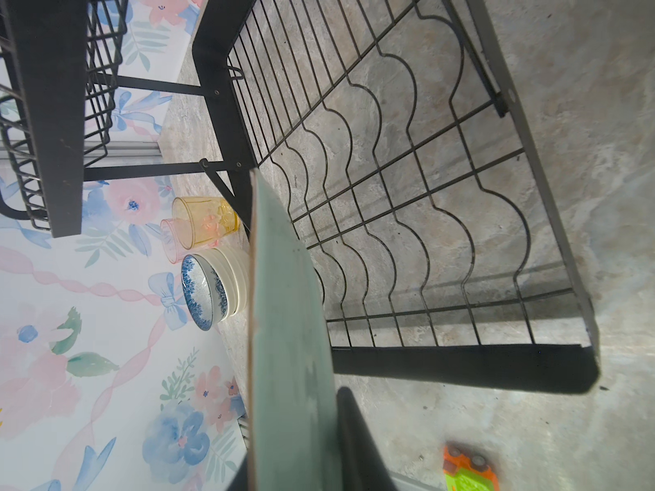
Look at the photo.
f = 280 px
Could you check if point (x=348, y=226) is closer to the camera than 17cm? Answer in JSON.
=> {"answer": false}
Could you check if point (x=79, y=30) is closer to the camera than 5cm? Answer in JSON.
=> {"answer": false}
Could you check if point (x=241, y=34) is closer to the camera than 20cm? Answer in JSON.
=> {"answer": false}
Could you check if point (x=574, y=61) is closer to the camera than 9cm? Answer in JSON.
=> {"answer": false}
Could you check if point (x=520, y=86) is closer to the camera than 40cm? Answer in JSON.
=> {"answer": true}
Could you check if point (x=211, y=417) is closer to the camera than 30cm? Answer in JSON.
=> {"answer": false}
